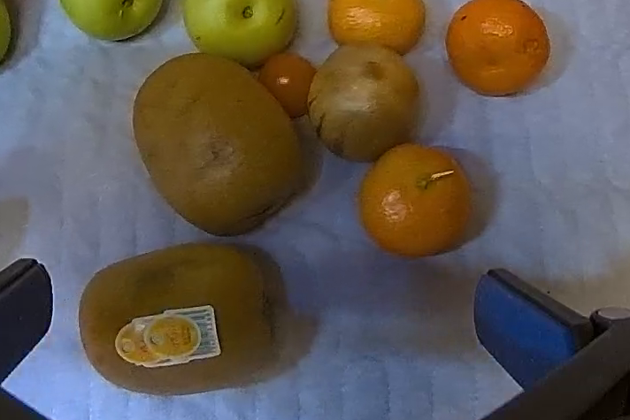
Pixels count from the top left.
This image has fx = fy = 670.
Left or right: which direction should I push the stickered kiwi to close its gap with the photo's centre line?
Right
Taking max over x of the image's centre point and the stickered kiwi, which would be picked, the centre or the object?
The centre
